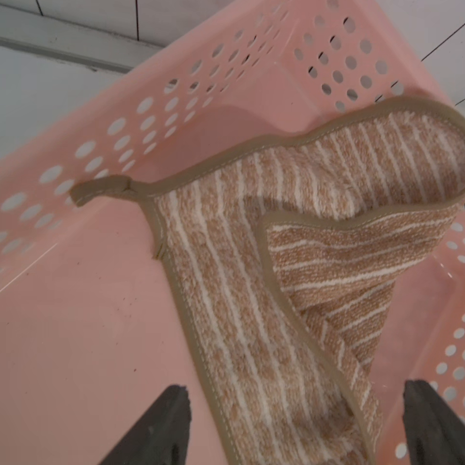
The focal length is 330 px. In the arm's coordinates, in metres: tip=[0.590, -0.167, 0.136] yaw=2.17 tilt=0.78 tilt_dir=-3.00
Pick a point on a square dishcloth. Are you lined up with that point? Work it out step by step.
Square dishcloth: pixel (257, 322)
Spot straight below the gripper: (200, 337)
Error right in the picture ≈ 0.035 m
Error up in the picture ≈ 0.007 m
Picture right, in the arm's axes = (cos(yaw), sin(yaw)) = (cos(2.17), sin(2.17)) = (-0.564, 0.826)
Picture up, in the arm's axes = (-sin(yaw), cos(yaw)) = (-0.826, -0.564)
Move = error right * picture right + error up * picture up = 0.035 * (-0.564, 0.826) + 0.007 * (-0.826, -0.564) = (-0.026, 0.025) m
Goal = tip + move = (0.590, -0.167) + (-0.026, 0.025) = (0.564, -0.142) m
Length of the move = sqrt((-0.026)^2 + 0.025^2) = 0.036 m
Lined up (within 0.02 m)? 0.036 >= 0.02, so no
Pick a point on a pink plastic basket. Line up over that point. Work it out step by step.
Pink plastic basket: pixel (6, 346)
Spot straight below the gripper: (200, 337)
Error right in the picture ≈ -0.094 m
Error up in the picture ≈ 0.000 m
Picture right, in the arm's axes = (cos(yaw), sin(yaw)) = (cos(2.17), sin(2.17)) = (-0.564, 0.826)
Picture up, in the arm's axes = (-sin(yaw), cos(yaw)) = (-0.826, -0.564)
Move = error right * picture right + error up * picture up = -0.094 * (-0.564, 0.826) + 0.000 * (-0.826, -0.564) = (0.053, -0.078) m
Goal = tip + move = (0.590, -0.167) + (0.053, -0.078) = (0.643, -0.245) m
Length of the move = sqrt(0.053^2 + (-0.078)^2) = 0.094 m
Already lined up (within 0.02 m)? 0.094 >= 0.02, so no
